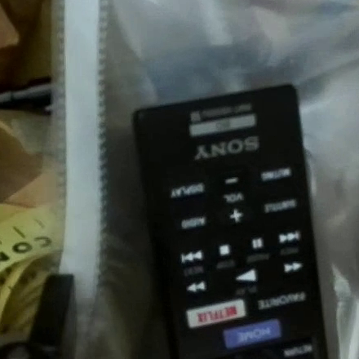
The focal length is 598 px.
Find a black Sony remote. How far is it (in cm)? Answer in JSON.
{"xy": [242, 245], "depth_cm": 15.7}
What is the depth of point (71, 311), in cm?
14.9
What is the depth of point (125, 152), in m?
0.163
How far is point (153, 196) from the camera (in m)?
0.154
